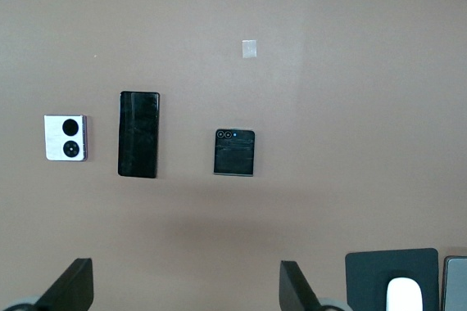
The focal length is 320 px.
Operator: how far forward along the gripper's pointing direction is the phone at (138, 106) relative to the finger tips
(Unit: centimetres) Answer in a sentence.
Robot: The remaining forward travel before the fingers are even with the phone at (138, 106) is 41.9 cm.
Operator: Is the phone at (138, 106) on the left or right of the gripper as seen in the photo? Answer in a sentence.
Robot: For alignment with the phone at (138, 106), the direction of travel is left.
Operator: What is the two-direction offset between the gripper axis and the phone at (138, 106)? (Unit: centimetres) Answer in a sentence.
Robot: In gripper coordinates, pointing the fingers straight at the phone at (138, 106) calls for a shift of 11.5 cm left and 10.0 cm up.
